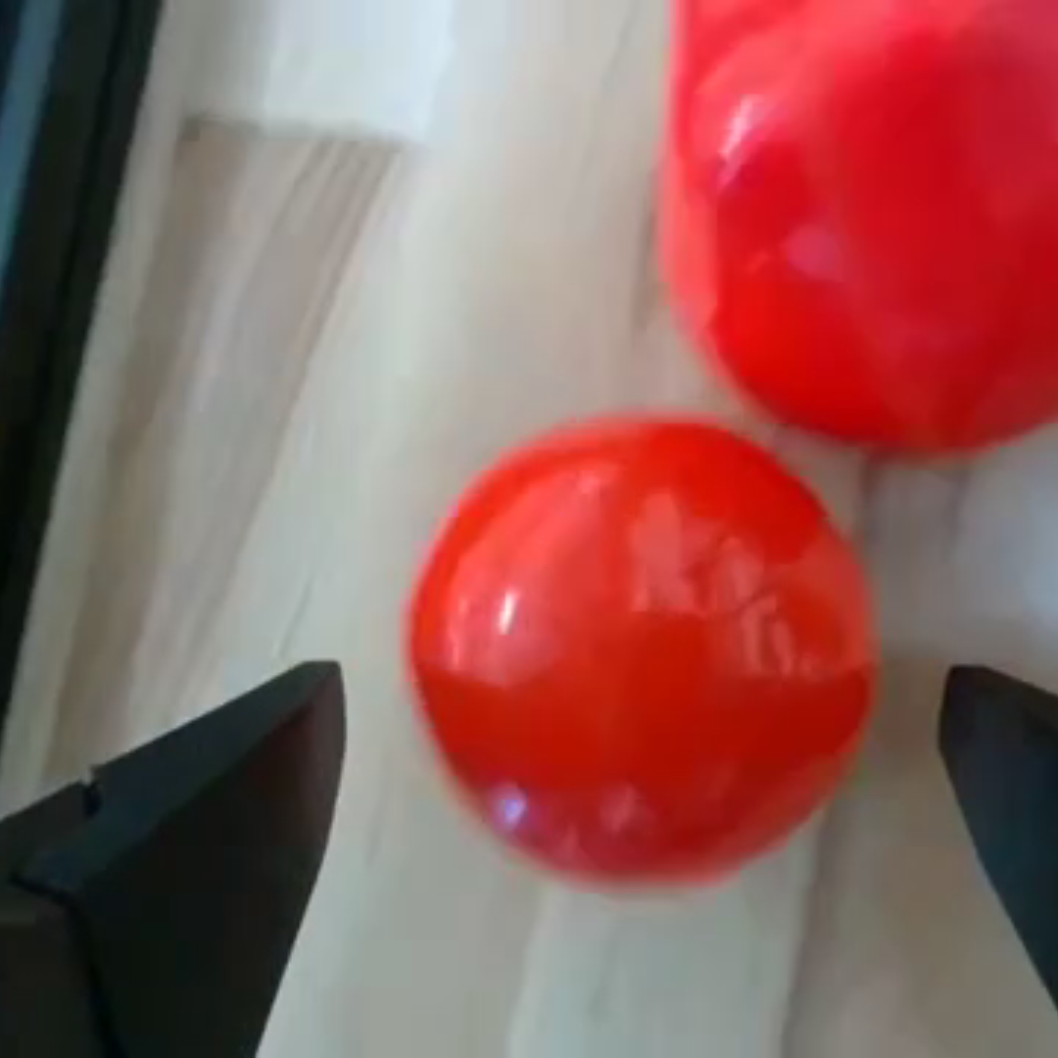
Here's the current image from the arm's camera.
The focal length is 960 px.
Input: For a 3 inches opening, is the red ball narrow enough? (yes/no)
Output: Yes
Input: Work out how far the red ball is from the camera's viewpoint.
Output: About 3.8 inches.
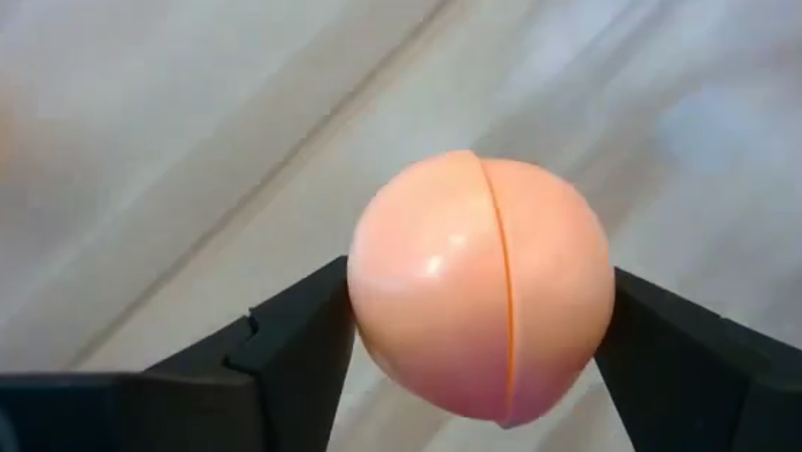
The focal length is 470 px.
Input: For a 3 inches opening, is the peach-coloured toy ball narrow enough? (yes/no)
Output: Yes
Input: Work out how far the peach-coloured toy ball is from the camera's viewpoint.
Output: About 3.0 inches.
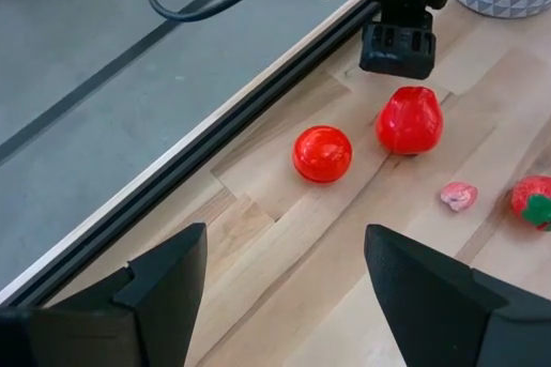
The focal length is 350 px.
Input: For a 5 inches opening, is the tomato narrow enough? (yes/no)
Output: Yes
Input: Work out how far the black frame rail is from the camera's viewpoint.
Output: About 14.4 inches.
